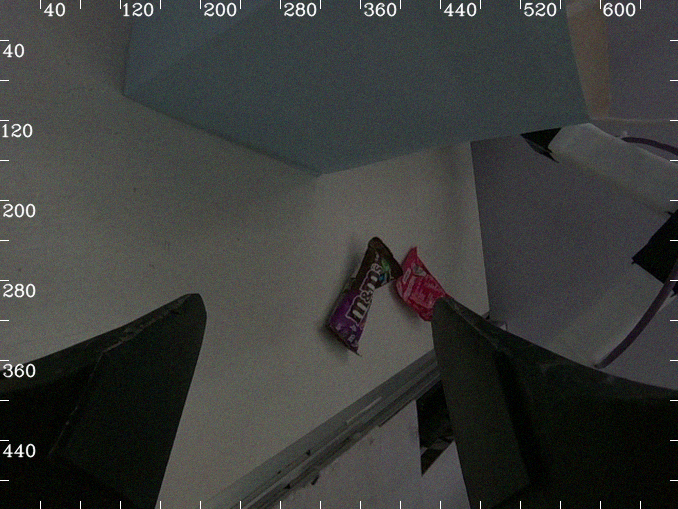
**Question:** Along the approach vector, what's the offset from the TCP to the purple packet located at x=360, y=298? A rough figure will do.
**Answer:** 7 inches

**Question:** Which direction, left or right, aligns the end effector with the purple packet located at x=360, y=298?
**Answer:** right

